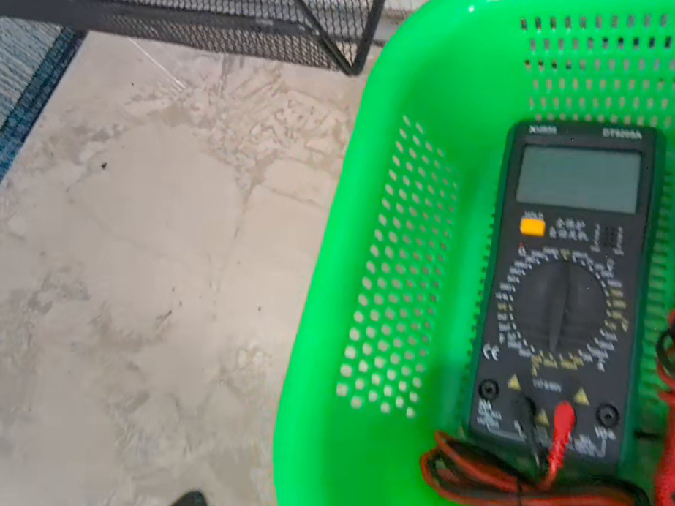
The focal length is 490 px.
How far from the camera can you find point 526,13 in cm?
22.8

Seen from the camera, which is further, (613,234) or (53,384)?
(53,384)

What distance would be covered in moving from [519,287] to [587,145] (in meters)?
0.084

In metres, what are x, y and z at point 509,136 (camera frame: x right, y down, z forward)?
(0.102, -0.064, 0.274)

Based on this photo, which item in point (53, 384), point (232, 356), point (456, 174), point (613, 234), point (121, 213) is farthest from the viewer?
point (121, 213)

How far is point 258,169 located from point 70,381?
18.9cm

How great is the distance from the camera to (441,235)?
27.3cm

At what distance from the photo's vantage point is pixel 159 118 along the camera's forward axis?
456mm

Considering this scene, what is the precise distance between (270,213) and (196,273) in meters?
0.066

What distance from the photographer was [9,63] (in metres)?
0.560

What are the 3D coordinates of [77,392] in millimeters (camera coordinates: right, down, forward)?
(-172, 89, 394)

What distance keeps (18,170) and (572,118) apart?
47.3 centimetres

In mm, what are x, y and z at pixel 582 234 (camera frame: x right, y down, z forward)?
(126, -9, 232)

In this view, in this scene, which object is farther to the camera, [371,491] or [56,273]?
[56,273]

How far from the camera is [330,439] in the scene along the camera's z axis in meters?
0.206

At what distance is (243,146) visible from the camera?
1.330 feet

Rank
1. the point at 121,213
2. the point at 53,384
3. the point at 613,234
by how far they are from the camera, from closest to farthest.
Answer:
the point at 613,234, the point at 53,384, the point at 121,213

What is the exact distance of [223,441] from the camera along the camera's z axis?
33.1cm

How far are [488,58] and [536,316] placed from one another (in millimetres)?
131

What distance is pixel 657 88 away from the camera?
0.230m

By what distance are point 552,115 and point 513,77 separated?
3.4 centimetres

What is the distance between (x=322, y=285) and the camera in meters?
0.215

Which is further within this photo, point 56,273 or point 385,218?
point 56,273
